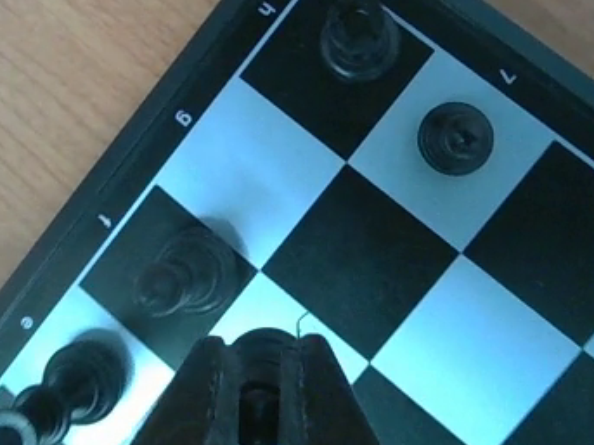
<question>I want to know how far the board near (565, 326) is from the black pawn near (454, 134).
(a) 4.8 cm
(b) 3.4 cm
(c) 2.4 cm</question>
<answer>(a) 4.8 cm</answer>
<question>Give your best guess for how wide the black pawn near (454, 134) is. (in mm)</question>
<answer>15 mm.</answer>
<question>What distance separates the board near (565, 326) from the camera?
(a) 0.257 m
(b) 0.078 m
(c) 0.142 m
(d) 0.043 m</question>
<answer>(c) 0.142 m</answer>
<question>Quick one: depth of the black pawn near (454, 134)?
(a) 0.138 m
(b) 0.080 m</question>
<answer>(a) 0.138 m</answer>
